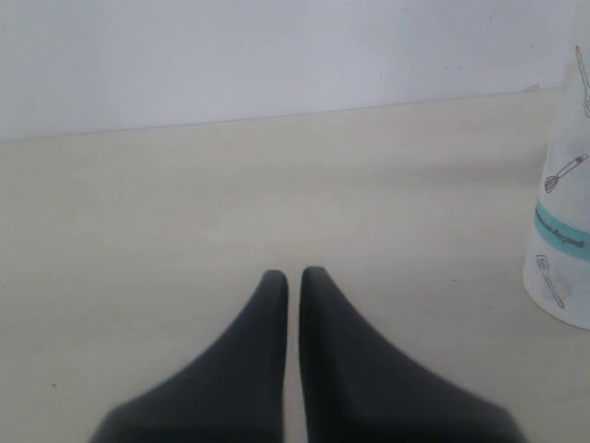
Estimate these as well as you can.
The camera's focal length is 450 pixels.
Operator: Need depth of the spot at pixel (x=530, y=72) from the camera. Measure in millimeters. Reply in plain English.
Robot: The depth of the spot at pixel (x=530, y=72) is 636 mm.
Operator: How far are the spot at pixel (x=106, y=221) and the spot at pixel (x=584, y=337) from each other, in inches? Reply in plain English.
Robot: Between the spot at pixel (x=106, y=221) and the spot at pixel (x=584, y=337), the distance is 17.0 in.
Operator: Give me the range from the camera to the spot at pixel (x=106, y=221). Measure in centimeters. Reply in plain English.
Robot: The spot at pixel (x=106, y=221) appears at a camera distance of 47.6 cm.
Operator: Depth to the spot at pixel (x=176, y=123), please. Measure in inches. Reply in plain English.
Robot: The distance from the camera to the spot at pixel (x=176, y=123) is 25.9 in.
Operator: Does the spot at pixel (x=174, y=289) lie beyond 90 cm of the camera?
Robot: No.
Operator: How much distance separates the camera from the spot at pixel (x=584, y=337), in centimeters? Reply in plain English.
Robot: Measured from the camera, the spot at pixel (x=584, y=337) is 30.9 cm away.
